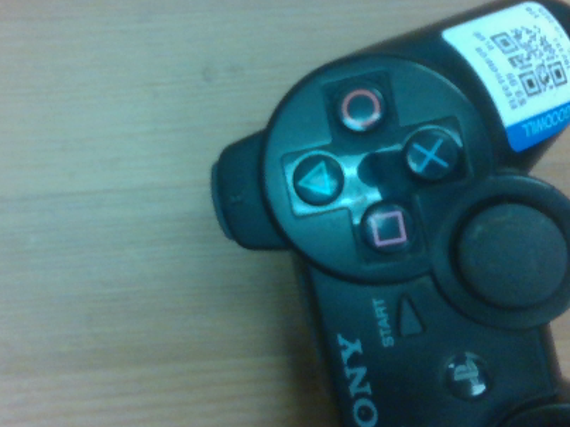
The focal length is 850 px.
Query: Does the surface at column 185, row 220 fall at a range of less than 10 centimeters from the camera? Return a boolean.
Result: False
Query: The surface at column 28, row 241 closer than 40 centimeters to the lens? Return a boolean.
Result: True
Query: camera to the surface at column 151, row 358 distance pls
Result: 19.6 centimeters.
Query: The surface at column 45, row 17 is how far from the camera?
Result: 19.8 centimeters.
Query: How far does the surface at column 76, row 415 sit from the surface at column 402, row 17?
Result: 12.1 centimeters.
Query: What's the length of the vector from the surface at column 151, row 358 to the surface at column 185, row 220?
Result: 3.2 centimeters.
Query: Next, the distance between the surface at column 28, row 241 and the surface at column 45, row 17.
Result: 5.3 centimeters.
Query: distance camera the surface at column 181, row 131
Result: 19.9 centimeters.
